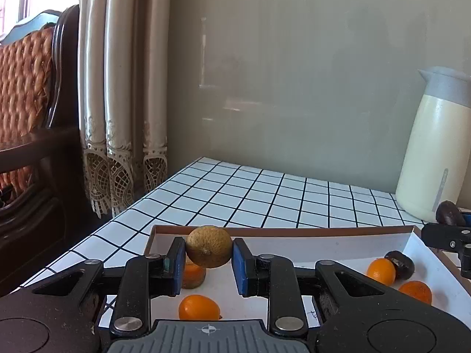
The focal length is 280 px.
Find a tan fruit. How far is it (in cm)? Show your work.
Position in the image: (208, 243)
Edge pixels: (209, 225), (209, 267)
Apparent size = 267 - 225 = 42 px
Actual size ≈ 2.3 cm
Depth = focal length * actual size / apparent size = 280 * 2.3 / 42 = 15.3 cm
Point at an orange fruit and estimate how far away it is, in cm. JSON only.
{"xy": [195, 306], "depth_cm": 20.4}
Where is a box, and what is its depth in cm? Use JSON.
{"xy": [351, 247], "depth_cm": 29.2}
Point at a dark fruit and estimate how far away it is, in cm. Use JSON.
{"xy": [404, 265], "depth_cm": 24.2}
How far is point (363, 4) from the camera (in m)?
0.42
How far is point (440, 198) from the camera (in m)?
0.35
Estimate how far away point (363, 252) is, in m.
0.29
